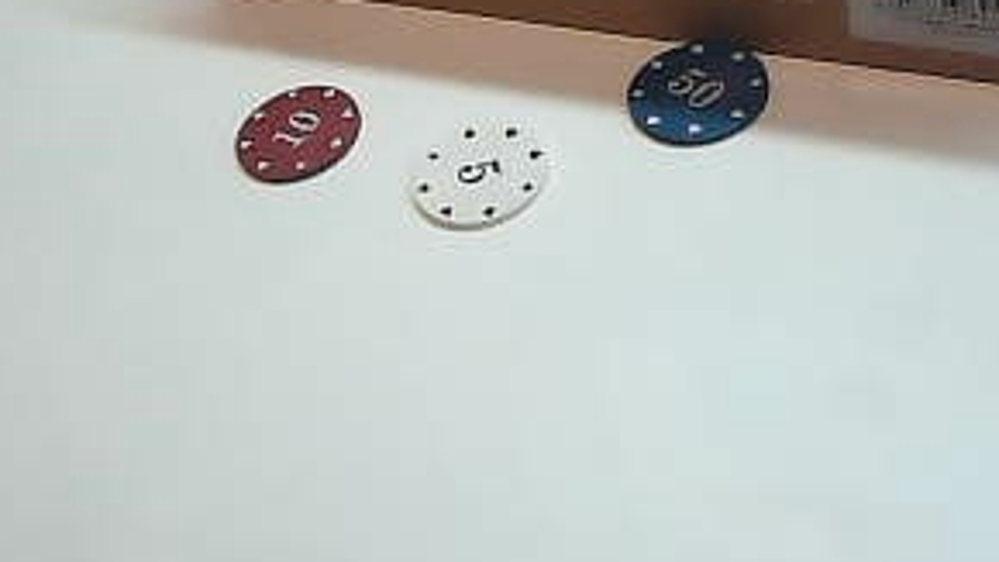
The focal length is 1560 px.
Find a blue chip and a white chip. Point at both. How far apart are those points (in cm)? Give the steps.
Blue chip: pixel (701, 91), depth ≈ 42.9 cm
White chip: pixel (480, 177), depth ≈ 42.8 cm
Offset across the image ≈ 6.5 cm
Depth offset = 42.9 - 42.8 = 0.1 cm
Total distance = √(offset across the image² + depth offset²) = √(6.5² + 0.1²) = 6.5 cm
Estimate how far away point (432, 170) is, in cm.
43.5
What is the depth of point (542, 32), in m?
0.47
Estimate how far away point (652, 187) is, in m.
0.41
